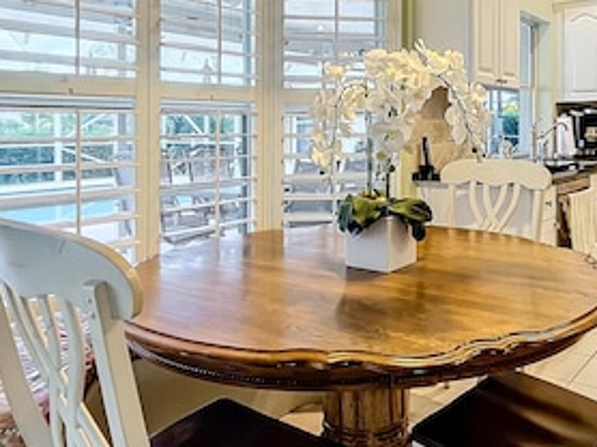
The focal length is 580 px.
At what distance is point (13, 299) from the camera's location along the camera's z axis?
115cm

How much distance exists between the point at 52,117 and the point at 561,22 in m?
3.76

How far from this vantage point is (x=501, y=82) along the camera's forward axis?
3.17m

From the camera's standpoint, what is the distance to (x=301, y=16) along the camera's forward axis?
2683 mm

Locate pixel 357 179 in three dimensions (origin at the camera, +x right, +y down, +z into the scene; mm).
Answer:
(328, -246, 3056)

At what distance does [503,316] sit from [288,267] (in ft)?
2.16

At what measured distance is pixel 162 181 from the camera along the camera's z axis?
8.14 feet

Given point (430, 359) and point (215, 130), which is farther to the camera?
point (215, 130)

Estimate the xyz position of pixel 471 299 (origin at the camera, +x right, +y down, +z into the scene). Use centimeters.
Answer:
(41, 17, 134)

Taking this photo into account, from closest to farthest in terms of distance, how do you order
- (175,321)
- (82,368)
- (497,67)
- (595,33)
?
1. (82,368)
2. (175,321)
3. (497,67)
4. (595,33)

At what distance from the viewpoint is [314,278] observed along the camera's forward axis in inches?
62.3

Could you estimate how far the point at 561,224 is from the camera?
10.4 feet

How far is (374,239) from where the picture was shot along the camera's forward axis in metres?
1.59

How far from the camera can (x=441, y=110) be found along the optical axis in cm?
319

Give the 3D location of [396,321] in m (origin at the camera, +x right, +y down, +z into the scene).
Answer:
(0.21, 0.19, 1.24)

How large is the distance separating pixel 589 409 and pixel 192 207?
1695 millimetres

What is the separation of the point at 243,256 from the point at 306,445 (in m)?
0.62

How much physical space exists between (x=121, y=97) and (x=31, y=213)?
509mm

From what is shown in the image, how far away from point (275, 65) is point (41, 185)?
1.13 metres

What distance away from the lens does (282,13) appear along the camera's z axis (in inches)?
106

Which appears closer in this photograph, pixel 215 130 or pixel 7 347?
pixel 7 347

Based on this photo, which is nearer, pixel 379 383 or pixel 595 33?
pixel 379 383

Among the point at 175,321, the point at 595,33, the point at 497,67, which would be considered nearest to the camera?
the point at 175,321
